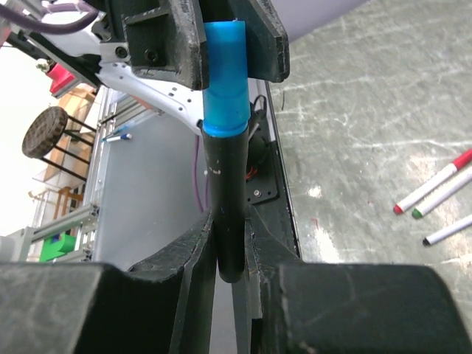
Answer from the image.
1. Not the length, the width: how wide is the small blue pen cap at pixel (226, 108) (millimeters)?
About 11 mm, judging by the image.
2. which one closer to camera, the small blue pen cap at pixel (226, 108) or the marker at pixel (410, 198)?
Should be the small blue pen cap.
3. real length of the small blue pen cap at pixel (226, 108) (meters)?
Around 0.031 m, longest side.
